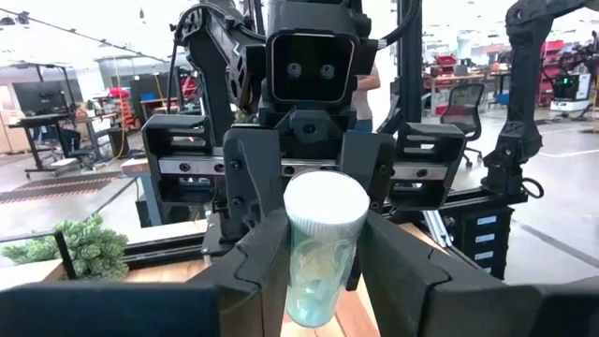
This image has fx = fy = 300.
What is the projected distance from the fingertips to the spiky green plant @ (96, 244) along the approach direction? 26.7 cm
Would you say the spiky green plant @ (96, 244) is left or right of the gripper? Left
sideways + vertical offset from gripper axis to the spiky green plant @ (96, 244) Left by 30.1 cm and down by 18.8 cm
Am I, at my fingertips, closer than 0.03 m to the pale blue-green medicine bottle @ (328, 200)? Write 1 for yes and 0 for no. 1
